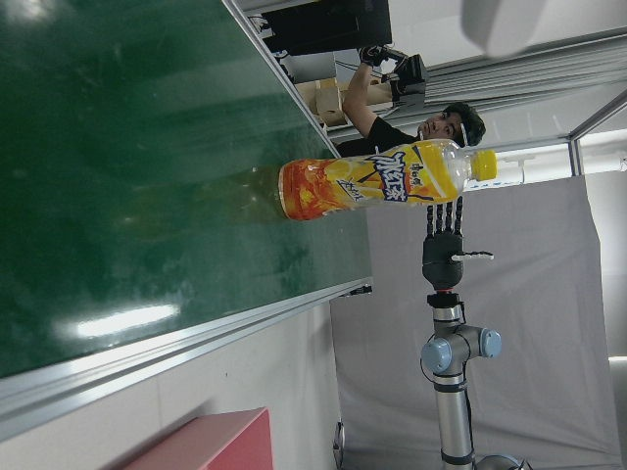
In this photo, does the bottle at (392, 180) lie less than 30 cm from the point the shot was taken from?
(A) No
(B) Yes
(A) No
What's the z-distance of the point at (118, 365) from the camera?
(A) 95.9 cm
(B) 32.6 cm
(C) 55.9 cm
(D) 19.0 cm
(D) 19.0 cm
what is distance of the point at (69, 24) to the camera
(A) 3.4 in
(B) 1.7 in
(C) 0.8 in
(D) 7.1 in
(D) 7.1 in
